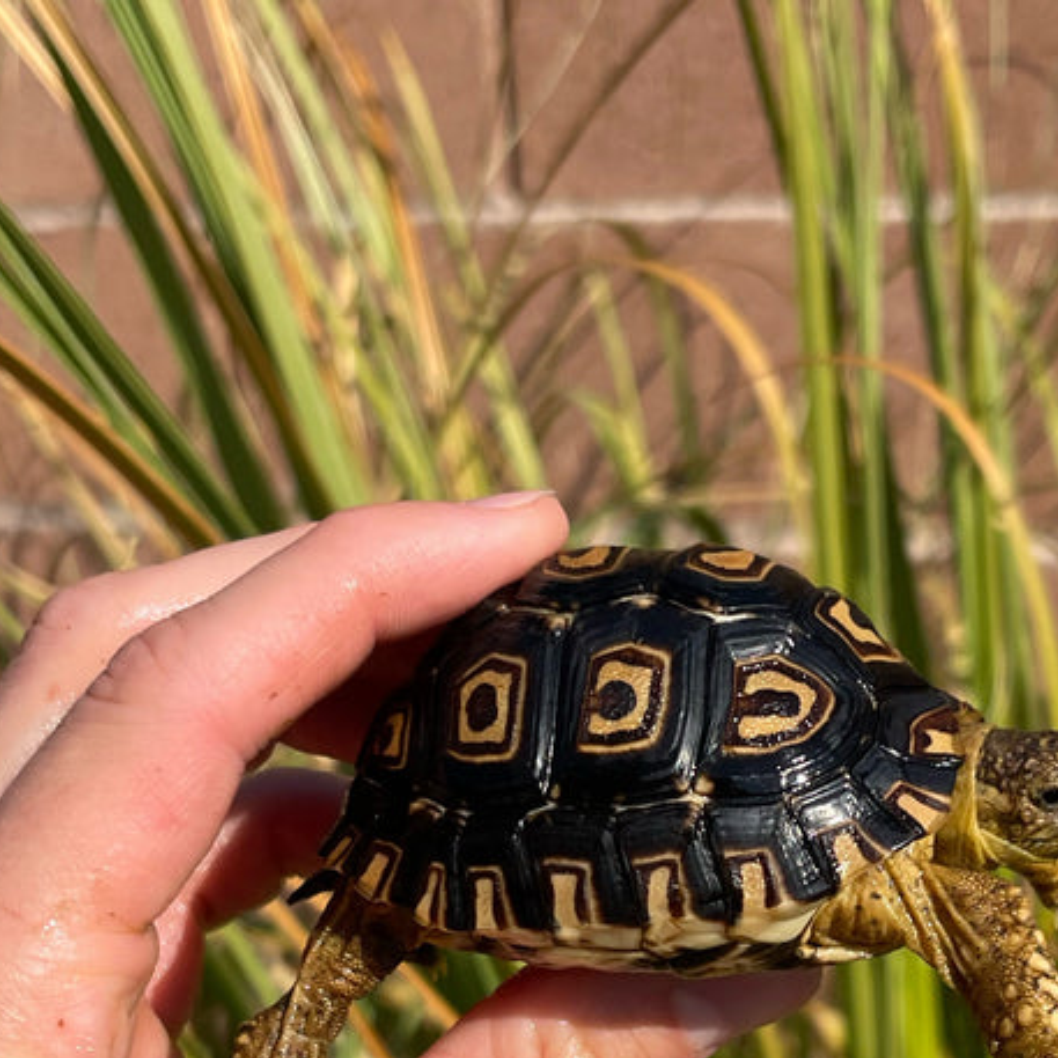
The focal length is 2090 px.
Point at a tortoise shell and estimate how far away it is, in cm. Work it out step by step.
Location: (644, 765)
Endpoints: (339, 820), (959, 704)
Span in pixels = sqrt((959 - 339)^2 + (820 - 704)^2) = 631 px
Physical span: about 7.4 cm
Depth = focal length * physical span / span in pixels = 2090 * 7.4 / 631 = 24.5 cm
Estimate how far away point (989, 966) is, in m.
0.241
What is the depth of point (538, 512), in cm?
26.6
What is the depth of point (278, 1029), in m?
0.253
